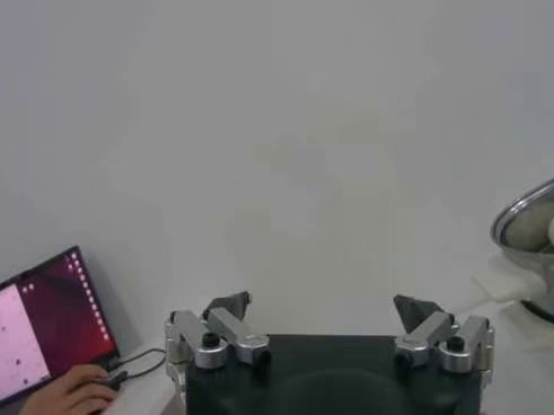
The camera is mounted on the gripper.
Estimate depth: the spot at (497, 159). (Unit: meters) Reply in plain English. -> Along the camera's viewing axis, the spot at (497, 159) is 0.636 m out.
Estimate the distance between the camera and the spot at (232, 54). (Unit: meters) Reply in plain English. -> Seen from the camera, the spot at (232, 54) lies at a depth of 0.725 m.
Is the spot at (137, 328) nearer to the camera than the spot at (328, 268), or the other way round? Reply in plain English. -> In the comparison between the spot at (328, 268) and the spot at (137, 328), the closer to the camera is the spot at (328, 268).
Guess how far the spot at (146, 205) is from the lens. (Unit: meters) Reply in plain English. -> Looking through the camera, the spot at (146, 205) is about 0.818 m away.
